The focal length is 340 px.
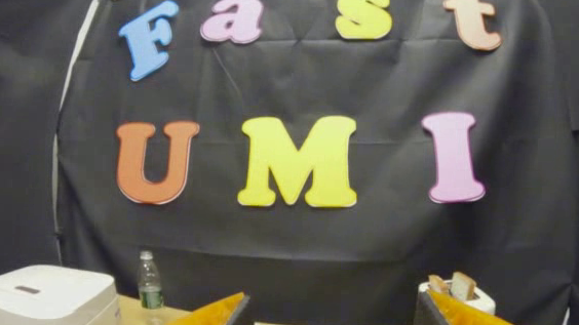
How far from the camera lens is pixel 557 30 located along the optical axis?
2.712ft

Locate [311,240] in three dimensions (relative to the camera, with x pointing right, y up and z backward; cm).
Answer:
(6.2, -26.0, -94.5)

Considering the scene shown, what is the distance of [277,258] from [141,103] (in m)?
0.784

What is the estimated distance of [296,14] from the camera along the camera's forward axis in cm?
111.7

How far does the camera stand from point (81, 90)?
1100mm

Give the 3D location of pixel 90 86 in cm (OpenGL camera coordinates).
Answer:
(-80.3, 34.3, -111.8)

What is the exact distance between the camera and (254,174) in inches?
40.51

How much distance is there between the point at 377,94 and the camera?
3.311ft

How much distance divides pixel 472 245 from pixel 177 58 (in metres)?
1.238

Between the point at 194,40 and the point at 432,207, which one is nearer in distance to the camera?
the point at 432,207

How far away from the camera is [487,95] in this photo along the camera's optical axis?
901 millimetres

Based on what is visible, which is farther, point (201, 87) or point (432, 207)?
point (201, 87)

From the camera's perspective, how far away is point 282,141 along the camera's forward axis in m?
1.037

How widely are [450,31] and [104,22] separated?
1.412 meters

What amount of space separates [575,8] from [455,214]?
96.8cm

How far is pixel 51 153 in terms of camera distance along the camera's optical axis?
952mm

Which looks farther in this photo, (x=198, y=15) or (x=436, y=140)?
(x=198, y=15)
